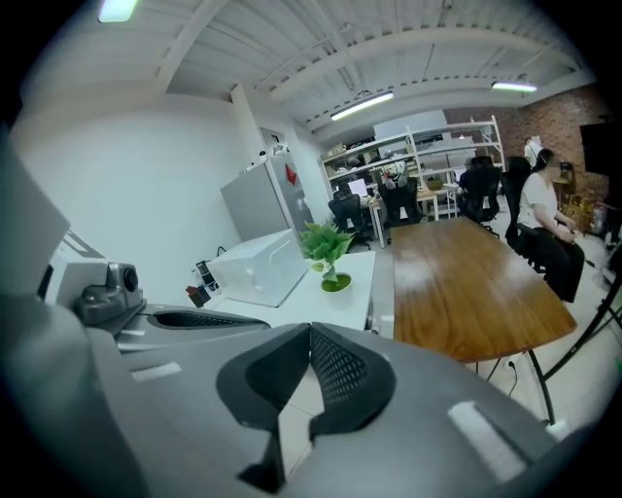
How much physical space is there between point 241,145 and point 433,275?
199.5 cm

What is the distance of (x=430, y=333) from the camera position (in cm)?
30.1

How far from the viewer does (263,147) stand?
1360 millimetres

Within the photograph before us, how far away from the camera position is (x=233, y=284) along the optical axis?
645 mm

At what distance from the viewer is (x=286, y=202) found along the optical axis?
0.987 meters

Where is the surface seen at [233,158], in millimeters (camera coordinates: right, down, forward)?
(-817, -944, 1275)

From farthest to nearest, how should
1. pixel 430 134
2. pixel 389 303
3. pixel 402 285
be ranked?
pixel 430 134
pixel 389 303
pixel 402 285

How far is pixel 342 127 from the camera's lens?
278.8cm

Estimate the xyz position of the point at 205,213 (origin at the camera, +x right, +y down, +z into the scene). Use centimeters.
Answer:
(-88.4, -29.3, 104.1)

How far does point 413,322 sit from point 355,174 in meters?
3.482

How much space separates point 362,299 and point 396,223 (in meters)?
1.786

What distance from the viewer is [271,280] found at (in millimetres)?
574

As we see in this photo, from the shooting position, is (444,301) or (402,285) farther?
(402,285)

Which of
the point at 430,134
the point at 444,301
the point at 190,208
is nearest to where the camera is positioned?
the point at 444,301

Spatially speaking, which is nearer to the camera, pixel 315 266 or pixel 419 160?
pixel 315 266

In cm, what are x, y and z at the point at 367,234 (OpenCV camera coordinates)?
(113.6, -28.8, 289.3)

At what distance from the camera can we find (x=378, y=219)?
2.208 metres

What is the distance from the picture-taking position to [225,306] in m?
0.698

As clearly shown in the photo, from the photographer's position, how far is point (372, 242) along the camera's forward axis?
2.624 m

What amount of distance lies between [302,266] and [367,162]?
3.219 m

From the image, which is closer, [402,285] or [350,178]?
[402,285]

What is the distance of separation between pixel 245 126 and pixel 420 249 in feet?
6.631

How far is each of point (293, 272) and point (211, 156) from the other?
134.6 cm
